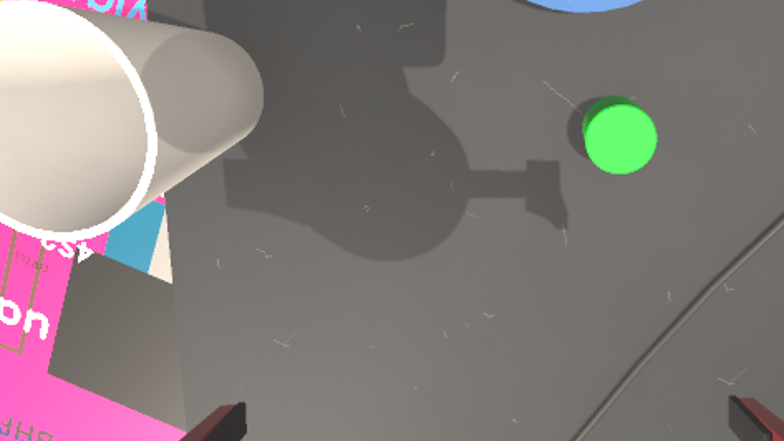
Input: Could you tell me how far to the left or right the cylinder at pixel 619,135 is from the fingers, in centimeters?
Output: 5.2cm right
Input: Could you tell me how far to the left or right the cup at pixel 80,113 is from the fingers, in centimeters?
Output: 16.0cm left
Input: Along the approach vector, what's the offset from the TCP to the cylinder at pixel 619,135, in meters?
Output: 0.118m
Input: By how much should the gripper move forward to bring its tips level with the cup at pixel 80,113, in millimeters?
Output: 124mm
